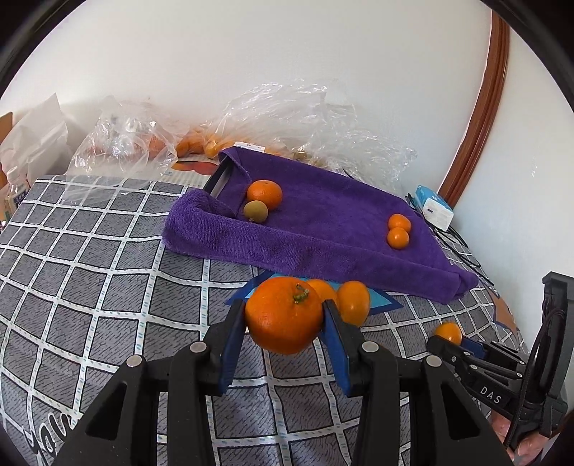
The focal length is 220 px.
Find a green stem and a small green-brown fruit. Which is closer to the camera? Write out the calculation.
Green stem: pixel (302, 295), depth: about 10.5 cm
Small green-brown fruit: pixel (255, 211), depth: about 22.4 cm
Depths: 10.5 < 22.4
Answer: green stem
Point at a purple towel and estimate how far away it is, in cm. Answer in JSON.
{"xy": [323, 222], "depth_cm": 27.8}
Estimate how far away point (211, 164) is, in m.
0.33
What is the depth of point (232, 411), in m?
0.10
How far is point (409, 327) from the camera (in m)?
0.19
